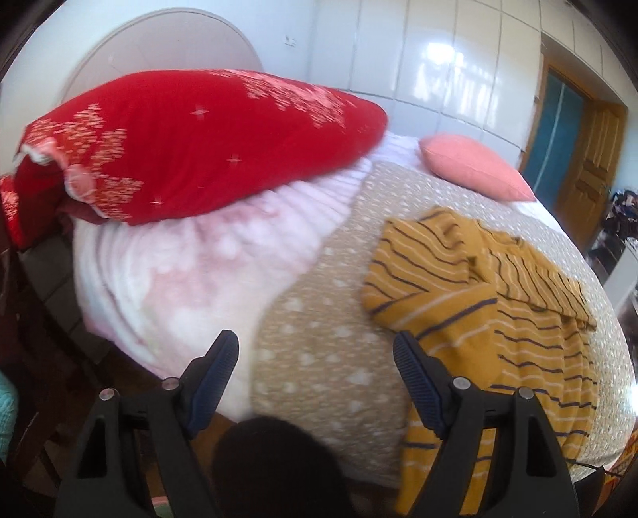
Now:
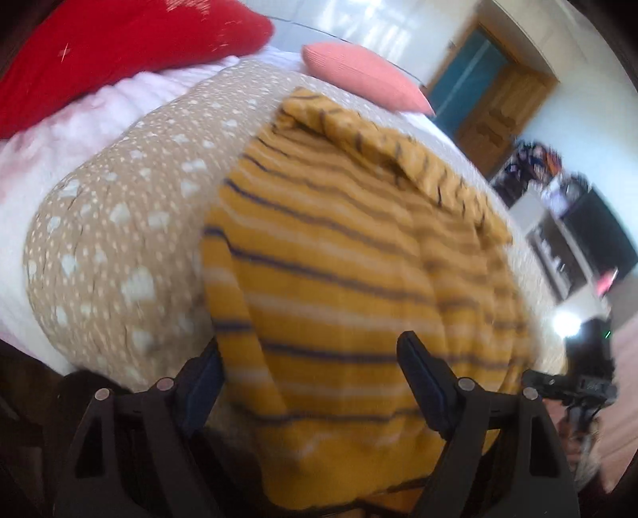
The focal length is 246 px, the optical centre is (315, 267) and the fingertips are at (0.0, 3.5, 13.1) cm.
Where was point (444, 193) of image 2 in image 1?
[541, 295]
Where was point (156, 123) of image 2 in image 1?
[342, 252]
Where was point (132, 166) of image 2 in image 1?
[341, 295]
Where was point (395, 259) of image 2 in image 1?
[500, 360]
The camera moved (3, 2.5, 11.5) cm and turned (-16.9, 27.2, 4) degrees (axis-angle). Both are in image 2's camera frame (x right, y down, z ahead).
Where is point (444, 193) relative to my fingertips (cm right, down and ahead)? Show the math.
In image 1: (541, 295)
Lens distortion: too large to triangulate
Estimated depth ≈ 26.6 cm
Right of the camera ≈ 16.0 cm
Down from the camera ≈ -9.2 cm
From the fingertips = (right, down, depth) − fingertips = (16.0, -9.2, 26.6) − (0.0, 3.5, 13.1) = (16.0, -12.7, 13.5) cm
Between the fingers? no
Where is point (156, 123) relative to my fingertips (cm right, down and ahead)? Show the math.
In image 1: (342, 252)
Lens distortion: too large to triangulate
Estimated depth ≈ 16.2 cm
Right of the camera ≈ -14.7 cm
Down from the camera ≈ -13.3 cm
From the fingertips = (right, down, depth) − fingertips = (-14.7, -13.3, 16.2) − (0.0, 3.5, 13.1) = (-14.7, -16.8, 3.1) cm
Between the fingers? no
